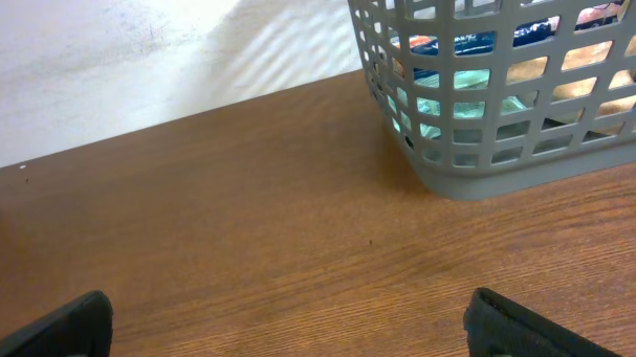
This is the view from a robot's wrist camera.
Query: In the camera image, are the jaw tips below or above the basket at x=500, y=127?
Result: Below.
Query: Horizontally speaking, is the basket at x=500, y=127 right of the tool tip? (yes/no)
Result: Yes.
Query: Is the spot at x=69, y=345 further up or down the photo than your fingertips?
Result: Down.
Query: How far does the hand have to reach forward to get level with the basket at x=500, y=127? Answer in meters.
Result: 0.176
